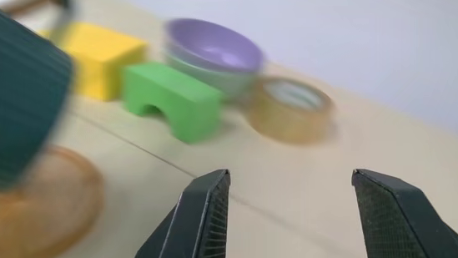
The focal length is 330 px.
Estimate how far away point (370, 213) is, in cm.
8.7
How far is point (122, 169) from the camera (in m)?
0.30
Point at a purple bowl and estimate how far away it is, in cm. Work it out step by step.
Pixel: (206, 44)
Edges: (168, 35), (263, 59)
Span in the image = sqrt((263 - 168)^2 + (59 - 35)^2) = 98 px
Physical span: about 13.1 cm
Depth = focal length * physical span / span in the image = 330 * 13.1 / 98 = 44.1 cm
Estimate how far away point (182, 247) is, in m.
0.06
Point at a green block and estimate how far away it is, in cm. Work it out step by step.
Pixel: (189, 103)
Edges: (123, 77), (219, 125)
Span in the image = sqrt((219 - 123)^2 + (125 - 77)^2) = 107 px
Physical span: about 11.5 cm
Depth = focal length * physical span / span in the image = 330 * 11.5 / 107 = 35.5 cm
